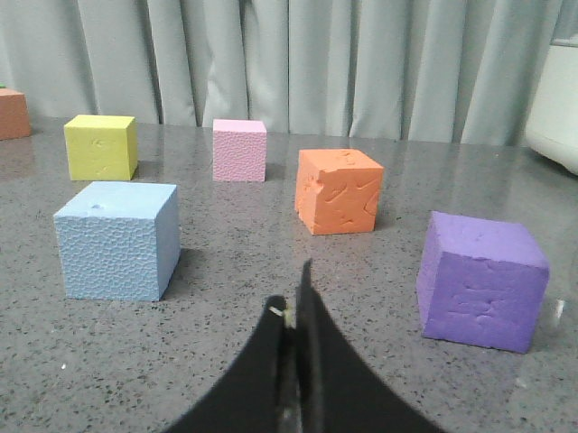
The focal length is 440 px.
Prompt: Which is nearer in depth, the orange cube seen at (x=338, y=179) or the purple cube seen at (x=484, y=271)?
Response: The purple cube.

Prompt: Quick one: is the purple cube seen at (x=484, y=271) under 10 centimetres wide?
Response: Yes.

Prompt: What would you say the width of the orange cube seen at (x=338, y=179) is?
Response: 7.9 centimetres.

